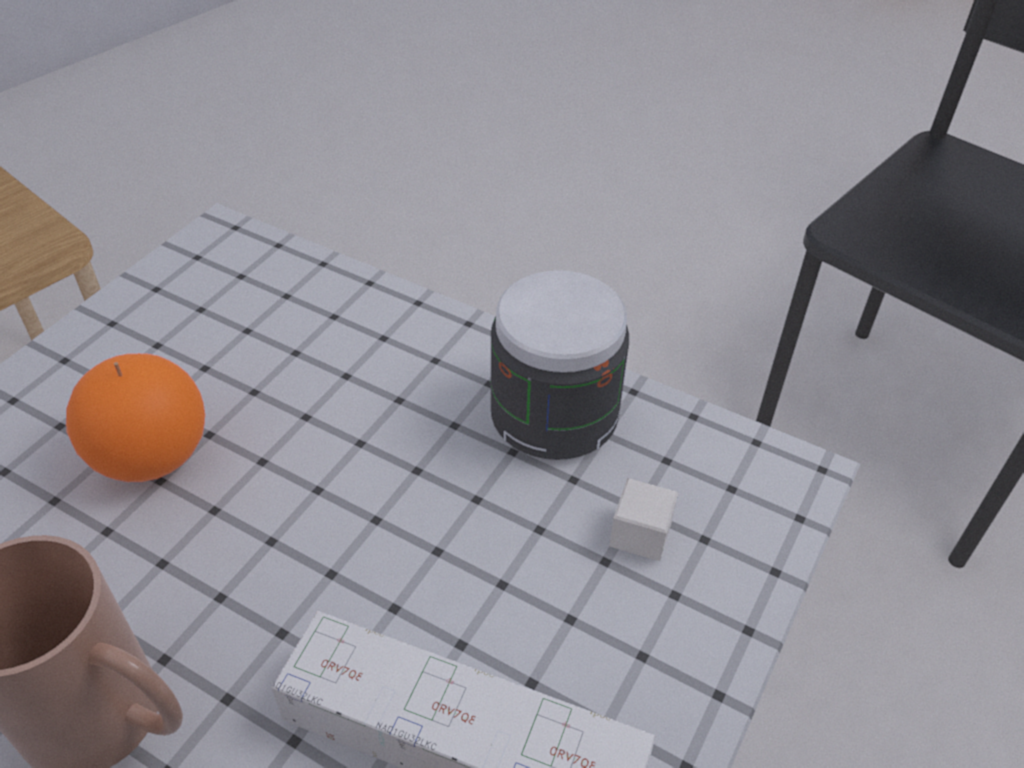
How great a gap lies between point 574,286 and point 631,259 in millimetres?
1516

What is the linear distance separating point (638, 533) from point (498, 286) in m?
1.49

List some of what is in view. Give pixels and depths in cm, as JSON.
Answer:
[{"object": "cube", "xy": [643, 519], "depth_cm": 58.0}, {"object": "jar", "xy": [558, 364], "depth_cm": 58.6}]

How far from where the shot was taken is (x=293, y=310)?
2.467 feet

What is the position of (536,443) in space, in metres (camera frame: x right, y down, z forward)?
(0.016, 0.039, 0.636)

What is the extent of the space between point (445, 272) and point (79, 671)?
5.468 ft

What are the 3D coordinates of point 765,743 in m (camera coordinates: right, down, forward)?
(0.357, 0.507, 1.370)

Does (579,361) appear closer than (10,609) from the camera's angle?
No

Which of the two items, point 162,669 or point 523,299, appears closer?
point 162,669

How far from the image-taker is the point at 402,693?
495mm

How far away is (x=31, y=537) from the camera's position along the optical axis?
0.47 meters

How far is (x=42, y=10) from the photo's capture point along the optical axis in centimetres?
252.6

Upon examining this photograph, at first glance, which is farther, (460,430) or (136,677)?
(460,430)

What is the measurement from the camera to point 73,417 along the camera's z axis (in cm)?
59.0

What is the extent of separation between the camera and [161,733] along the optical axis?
1.591 ft

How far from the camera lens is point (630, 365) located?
188.6 centimetres

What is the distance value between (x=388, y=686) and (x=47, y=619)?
0.610 feet

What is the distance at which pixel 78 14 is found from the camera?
260.1 cm
